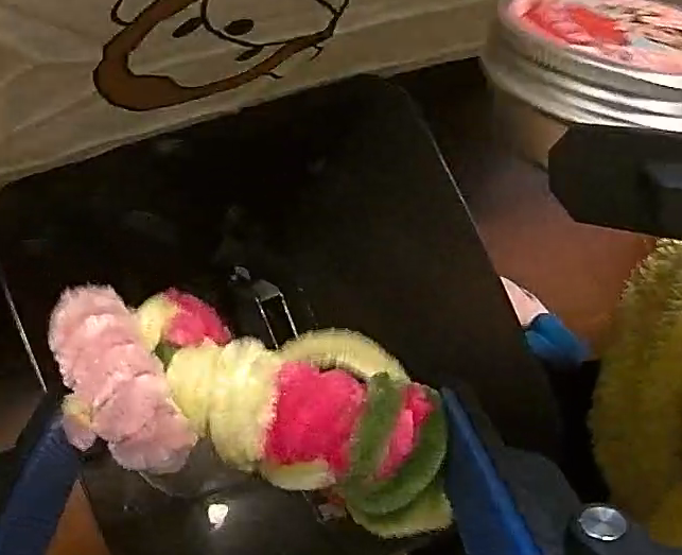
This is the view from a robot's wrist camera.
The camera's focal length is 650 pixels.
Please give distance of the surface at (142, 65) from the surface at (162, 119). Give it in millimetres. 41
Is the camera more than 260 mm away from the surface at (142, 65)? No
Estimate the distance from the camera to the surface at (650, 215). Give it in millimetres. 106
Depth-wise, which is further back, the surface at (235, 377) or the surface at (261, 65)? surface at (261, 65)
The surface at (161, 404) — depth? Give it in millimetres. 105
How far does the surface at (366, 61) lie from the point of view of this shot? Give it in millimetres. 234
